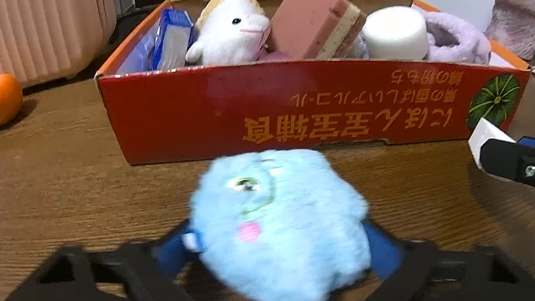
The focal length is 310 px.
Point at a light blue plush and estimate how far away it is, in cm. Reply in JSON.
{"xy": [310, 249], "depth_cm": 11.8}
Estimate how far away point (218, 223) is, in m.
0.124
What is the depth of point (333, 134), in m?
0.207
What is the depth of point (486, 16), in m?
0.705
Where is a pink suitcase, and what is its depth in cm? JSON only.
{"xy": [33, 5], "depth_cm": 24.3}
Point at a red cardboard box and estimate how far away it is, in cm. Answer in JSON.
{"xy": [188, 112], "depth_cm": 18.2}
